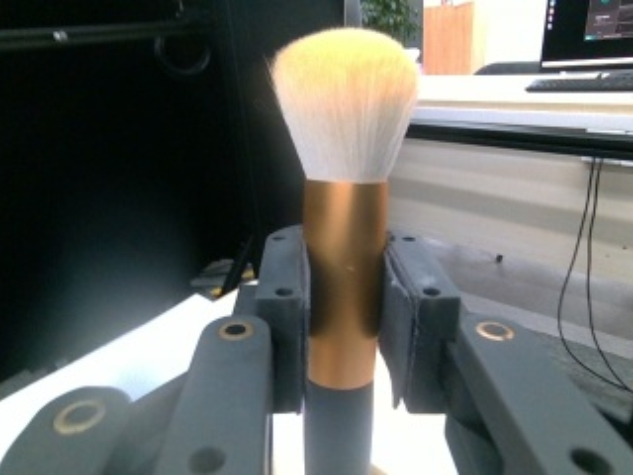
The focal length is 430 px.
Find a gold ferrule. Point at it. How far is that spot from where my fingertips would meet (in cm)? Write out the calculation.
Where the fingertips would meet: pixel (337, 269), depth ≈ 11.2 cm
Gold ferrule: pixel (343, 222), depth ≈ 7.9 cm
Forward = object depth − fingertip depth = 7.9 − 11.2 = -3.3 cm
Right of the fingertips ≈ -0.2 cm
Down from the fingertips ≈ -1.1 cm
Distance = √(forward² + right² + down²) = √((-3.3)² + (-0.2)² + (-1.1)²) = 3.5 cm
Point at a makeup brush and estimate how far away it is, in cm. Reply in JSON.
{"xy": [343, 72], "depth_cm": 7.4}
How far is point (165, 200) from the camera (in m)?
1.361
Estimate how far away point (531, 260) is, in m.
1.335
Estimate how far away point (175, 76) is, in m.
1.270
